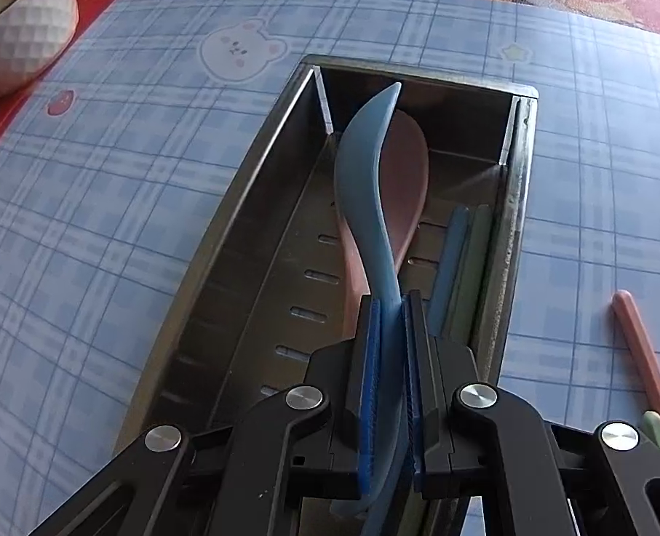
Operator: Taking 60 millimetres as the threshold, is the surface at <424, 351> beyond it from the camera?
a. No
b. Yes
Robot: b.
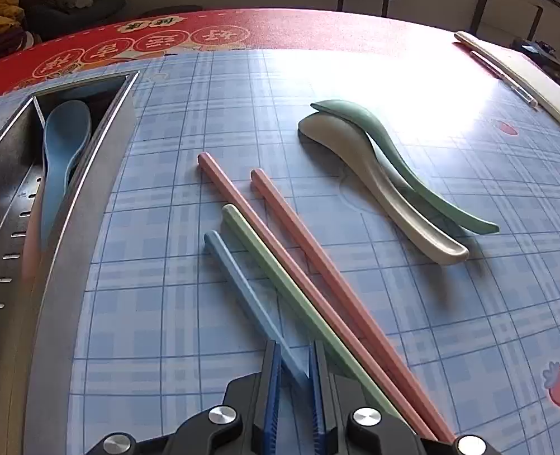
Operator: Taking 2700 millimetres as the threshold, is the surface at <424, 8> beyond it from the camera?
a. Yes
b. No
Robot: b.
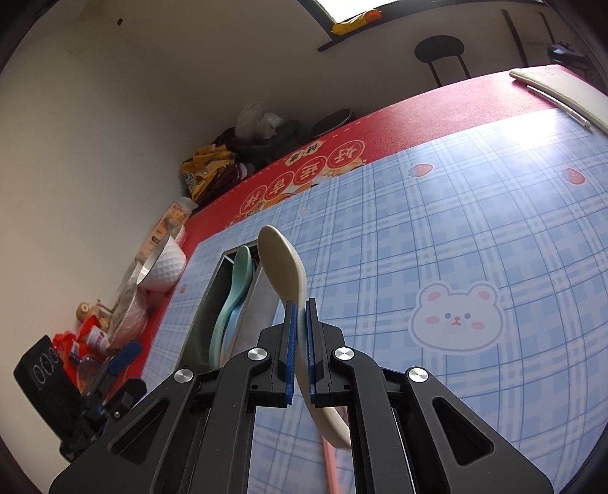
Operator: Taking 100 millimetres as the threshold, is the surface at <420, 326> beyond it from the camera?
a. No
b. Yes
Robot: b.
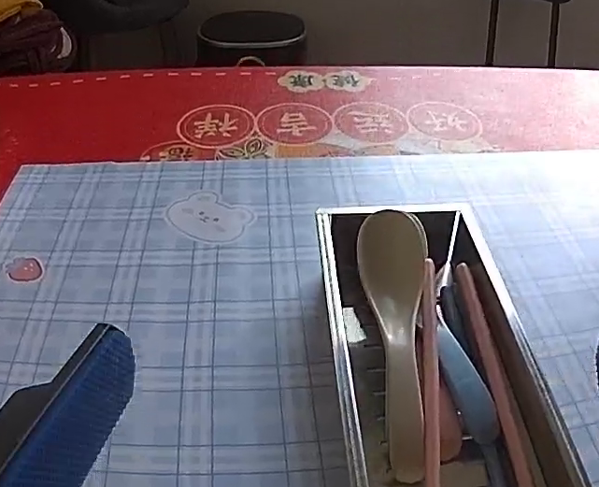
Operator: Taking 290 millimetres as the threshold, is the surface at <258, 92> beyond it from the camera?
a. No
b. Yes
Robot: b.
